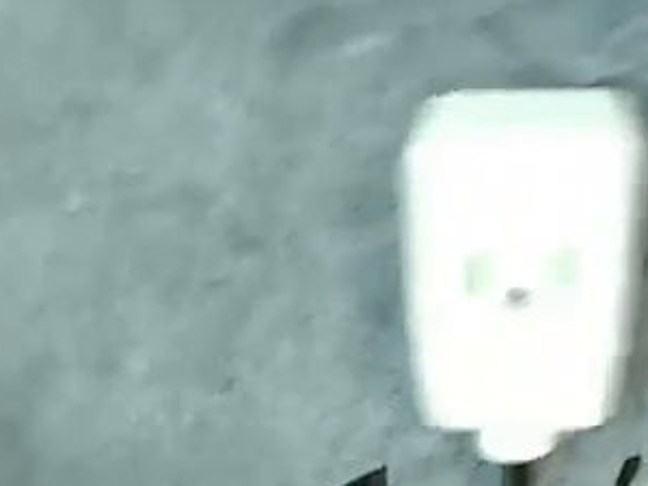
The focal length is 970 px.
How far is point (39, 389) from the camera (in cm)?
17.3
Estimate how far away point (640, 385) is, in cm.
16.4
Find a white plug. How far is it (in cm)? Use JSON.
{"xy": [525, 182], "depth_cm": 12.6}
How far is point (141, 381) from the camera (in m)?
0.171
